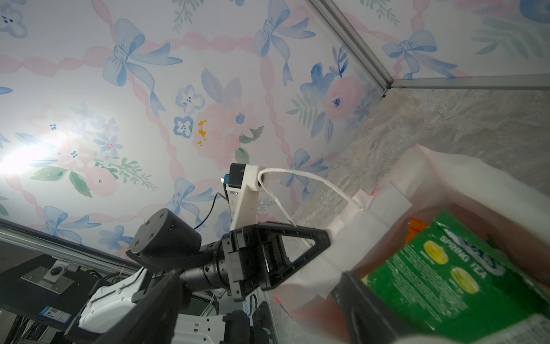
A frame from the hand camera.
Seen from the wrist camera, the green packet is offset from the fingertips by 14 centimeters right.
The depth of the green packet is 14 centimeters.
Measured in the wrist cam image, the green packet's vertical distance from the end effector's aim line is 4 centimeters down.
